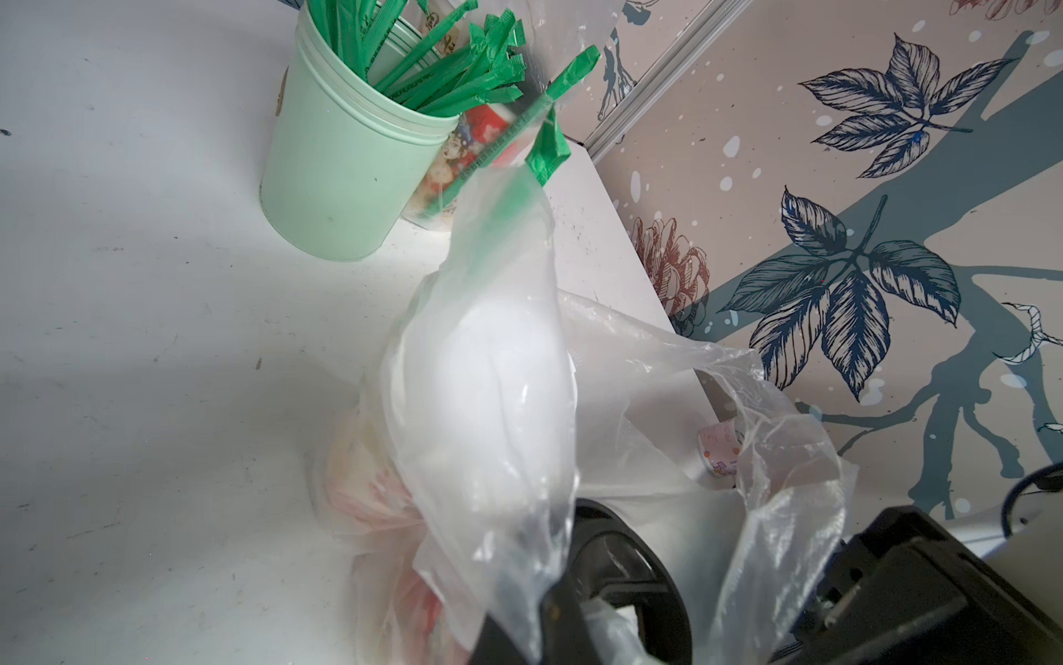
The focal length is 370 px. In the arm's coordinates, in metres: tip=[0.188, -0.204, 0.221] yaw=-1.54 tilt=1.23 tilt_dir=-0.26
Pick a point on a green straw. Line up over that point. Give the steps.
Green straw: at (437, 33)
Going straight down, the gripper lands at: (306, 592)
Gap right in the picture ≈ -0.059 m (measured parallel to the ground, though from here the point appears right of the landing spot)
Gap up in the picture ≈ 0.304 m
Picture right, in the arm's axes = (cos(yaw), sin(yaw)) = (cos(-1.54), sin(-1.54)) = (0.031, -1.000)
Picture up, in the arm's axes = (-sin(yaw), cos(yaw)) = (1.000, 0.031)
Move = gap right × picture right + gap up × picture up = -0.059 × (0.031, -1.000) + 0.304 × (1.000, 0.031) = (0.302, 0.068) m
Goal = tip + move = (0.188, -0.204) + (0.302, 0.068) = (0.490, -0.136) m
Distance to move = √(0.302² + 0.068²) = 0.310 m
Lined up before moving (within 0.02 m)? 0.310 ≥ 0.02, so no
